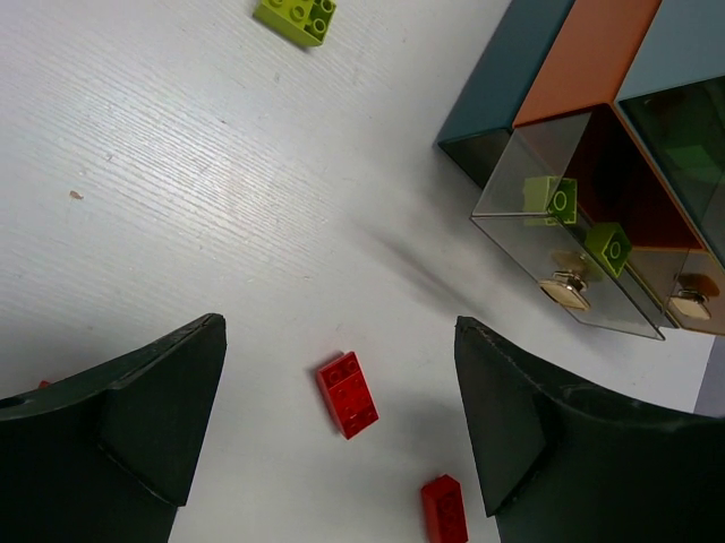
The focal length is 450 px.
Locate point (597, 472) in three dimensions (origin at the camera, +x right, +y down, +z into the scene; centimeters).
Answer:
(3.4, 2.8, 6.2)

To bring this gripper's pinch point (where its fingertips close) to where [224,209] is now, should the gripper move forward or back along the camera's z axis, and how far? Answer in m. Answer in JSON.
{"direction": "forward", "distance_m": 0.154}

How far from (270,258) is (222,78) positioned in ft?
0.411

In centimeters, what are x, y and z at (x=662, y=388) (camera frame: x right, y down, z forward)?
(43.9, 16.1, 62.7)

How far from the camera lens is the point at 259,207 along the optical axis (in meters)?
0.315

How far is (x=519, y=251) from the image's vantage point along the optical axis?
0.306 meters

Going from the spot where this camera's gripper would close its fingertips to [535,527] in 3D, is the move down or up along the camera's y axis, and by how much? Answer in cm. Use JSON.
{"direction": "down", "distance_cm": 3.2}

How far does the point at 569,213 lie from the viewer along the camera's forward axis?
0.314 metres

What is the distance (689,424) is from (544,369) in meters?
0.051

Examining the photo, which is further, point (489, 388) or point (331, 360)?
point (331, 360)

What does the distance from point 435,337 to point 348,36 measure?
261 mm

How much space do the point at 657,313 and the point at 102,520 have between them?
51.4 cm

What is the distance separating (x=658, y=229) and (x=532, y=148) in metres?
0.156

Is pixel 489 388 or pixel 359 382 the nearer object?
pixel 489 388

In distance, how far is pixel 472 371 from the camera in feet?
0.416

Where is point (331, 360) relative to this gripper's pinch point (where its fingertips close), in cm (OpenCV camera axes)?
(-1.3, 5.0, 20.4)

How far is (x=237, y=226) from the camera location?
1.011ft

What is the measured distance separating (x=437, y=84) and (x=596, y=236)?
18.4 centimetres

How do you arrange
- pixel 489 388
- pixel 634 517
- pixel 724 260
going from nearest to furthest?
pixel 634 517
pixel 489 388
pixel 724 260

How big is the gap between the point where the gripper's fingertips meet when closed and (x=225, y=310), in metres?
0.180

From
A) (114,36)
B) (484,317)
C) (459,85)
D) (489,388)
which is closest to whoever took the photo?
(489,388)

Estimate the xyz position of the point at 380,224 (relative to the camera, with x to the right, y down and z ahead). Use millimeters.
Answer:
(21, -42, 367)

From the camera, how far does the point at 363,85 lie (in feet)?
1.143

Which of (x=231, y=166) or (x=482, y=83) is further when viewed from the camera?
(x=482, y=83)

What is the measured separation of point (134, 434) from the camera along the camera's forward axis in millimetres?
90

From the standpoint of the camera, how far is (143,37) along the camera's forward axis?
27.0 centimetres

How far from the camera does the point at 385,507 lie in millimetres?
392
